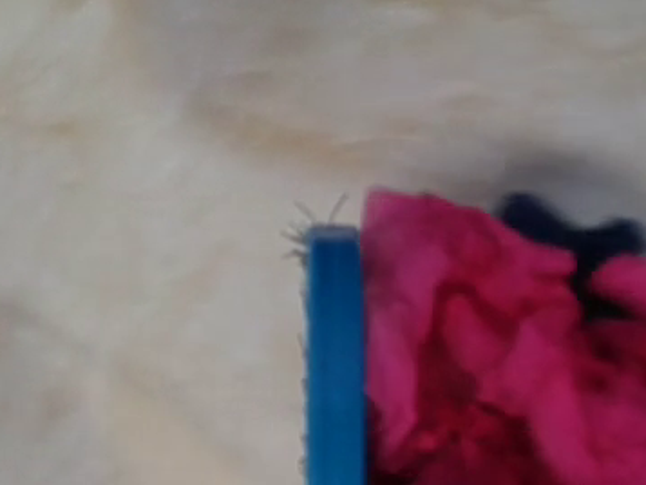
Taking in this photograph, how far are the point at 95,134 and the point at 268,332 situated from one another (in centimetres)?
10.4

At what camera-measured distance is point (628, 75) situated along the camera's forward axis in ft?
0.691

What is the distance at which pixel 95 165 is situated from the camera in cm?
29.0

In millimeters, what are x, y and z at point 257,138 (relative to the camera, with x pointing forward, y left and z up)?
(259, 18, 29)

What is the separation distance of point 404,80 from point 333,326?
126 millimetres

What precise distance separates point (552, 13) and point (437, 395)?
11.7 cm

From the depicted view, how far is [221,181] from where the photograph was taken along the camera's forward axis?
0.260 metres

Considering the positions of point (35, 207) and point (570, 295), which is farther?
point (35, 207)

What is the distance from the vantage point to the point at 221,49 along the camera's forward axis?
281 millimetres

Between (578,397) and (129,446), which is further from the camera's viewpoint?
(129,446)

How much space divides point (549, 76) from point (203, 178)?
0.333 ft

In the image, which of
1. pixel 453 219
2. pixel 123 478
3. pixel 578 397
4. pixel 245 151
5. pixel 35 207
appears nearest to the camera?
pixel 578 397

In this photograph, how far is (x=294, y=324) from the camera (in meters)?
0.231

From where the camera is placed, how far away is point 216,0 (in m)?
0.291

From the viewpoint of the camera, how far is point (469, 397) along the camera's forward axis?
6.07 inches

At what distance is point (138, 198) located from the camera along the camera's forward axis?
27.5cm

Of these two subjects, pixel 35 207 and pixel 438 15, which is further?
pixel 35 207

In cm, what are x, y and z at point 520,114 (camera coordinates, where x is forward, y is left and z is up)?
(22.1, -4.8, 3.1)

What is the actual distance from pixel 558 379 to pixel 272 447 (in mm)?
94

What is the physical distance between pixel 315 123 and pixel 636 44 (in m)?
0.087

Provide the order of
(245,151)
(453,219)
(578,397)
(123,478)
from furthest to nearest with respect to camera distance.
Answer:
(245,151) → (123,478) → (453,219) → (578,397)

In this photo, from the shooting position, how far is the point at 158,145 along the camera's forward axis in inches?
10.98

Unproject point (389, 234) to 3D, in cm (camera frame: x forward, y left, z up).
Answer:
(16.7, -1.2, 0.1)
